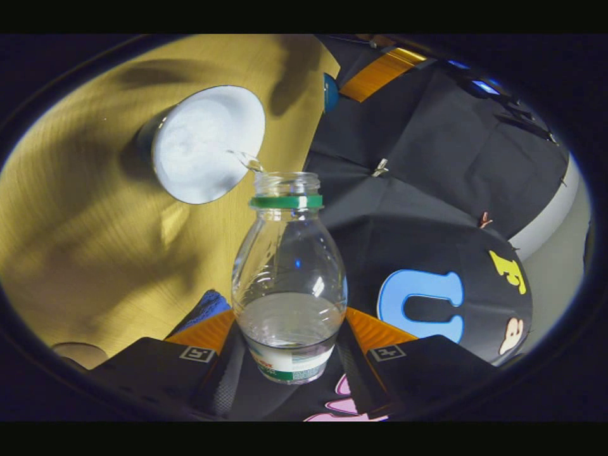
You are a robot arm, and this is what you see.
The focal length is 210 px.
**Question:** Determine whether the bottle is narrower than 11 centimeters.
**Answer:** Yes

